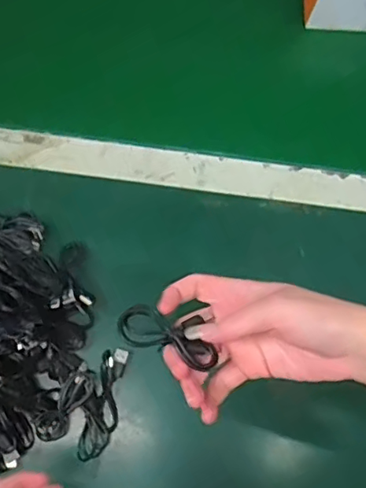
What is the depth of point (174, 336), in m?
0.352
